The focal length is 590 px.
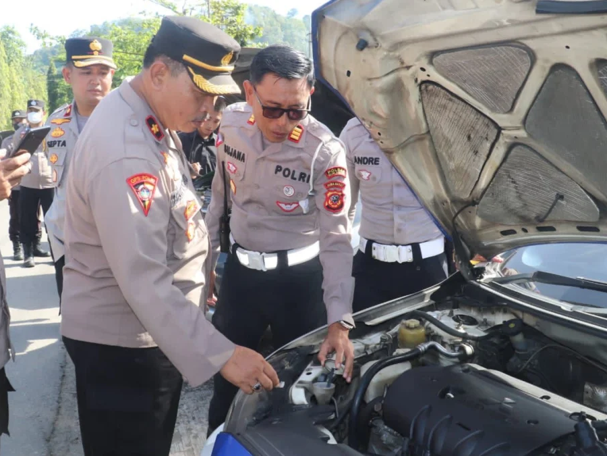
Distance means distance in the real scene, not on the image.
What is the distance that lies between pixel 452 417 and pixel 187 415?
220cm

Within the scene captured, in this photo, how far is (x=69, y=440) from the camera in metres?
3.10

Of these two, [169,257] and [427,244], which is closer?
[169,257]

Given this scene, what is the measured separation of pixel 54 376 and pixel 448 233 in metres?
2.92

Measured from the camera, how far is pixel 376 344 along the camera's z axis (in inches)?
82.7

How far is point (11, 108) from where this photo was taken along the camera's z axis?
92.8 feet

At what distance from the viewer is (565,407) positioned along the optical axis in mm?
1646

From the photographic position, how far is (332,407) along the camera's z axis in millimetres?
1777

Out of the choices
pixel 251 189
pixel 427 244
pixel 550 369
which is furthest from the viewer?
pixel 427 244

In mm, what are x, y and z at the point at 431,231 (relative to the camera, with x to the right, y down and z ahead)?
(738, 19, 3426)

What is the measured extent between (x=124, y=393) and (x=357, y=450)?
76 cm

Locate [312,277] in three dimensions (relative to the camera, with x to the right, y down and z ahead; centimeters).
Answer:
(4, 24, 283)

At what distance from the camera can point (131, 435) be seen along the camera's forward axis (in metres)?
1.93

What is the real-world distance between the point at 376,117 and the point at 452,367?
2.63 ft

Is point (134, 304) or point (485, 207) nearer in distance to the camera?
point (134, 304)

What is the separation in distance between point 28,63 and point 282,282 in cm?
5361

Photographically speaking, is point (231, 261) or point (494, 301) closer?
point (494, 301)

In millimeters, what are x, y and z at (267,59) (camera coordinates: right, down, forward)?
(-145, -676, 2366)

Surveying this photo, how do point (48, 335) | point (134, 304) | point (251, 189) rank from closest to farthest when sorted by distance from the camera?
point (134, 304) → point (251, 189) → point (48, 335)

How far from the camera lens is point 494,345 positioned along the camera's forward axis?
2055 millimetres

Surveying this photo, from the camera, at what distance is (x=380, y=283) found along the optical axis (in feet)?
11.4

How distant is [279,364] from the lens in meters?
2.01

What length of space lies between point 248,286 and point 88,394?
3.43 feet
